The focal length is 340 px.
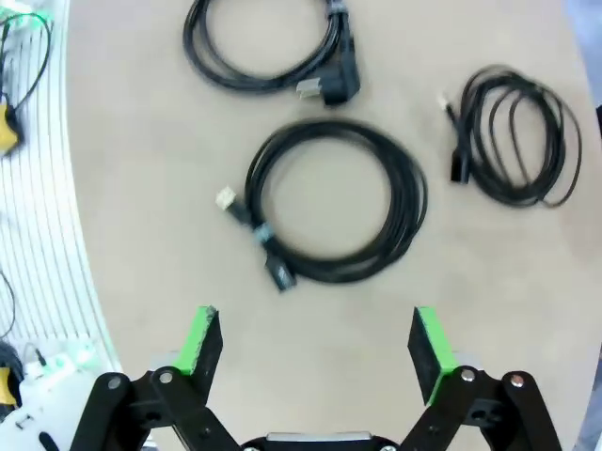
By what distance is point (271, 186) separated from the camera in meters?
0.299

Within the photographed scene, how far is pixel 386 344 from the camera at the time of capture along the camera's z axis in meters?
0.314

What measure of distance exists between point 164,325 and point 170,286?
45 millimetres

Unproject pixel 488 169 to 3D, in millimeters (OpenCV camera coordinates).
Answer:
(172, -59, 280)

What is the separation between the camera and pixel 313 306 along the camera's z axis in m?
0.311

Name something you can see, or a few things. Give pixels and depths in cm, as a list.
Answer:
- small coil (517, 136): 28.4 cm
- tied coil (334, 201): 29.9 cm
- plug coil (268, 48): 28.4 cm

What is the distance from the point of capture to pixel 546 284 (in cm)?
30.1

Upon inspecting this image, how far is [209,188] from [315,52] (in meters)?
0.156

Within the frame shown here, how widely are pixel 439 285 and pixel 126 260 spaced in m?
0.310

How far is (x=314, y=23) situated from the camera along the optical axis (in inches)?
10.97

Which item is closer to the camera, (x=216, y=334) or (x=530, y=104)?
(x=216, y=334)

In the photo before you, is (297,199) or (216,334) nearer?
(216,334)

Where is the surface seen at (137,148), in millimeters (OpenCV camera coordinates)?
(-160, -82, 300)

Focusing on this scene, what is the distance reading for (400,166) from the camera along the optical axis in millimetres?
281

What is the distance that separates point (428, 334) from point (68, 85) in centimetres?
41.0

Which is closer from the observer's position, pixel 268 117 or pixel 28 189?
pixel 268 117

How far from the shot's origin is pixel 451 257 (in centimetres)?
30.1

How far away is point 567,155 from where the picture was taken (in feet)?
0.927
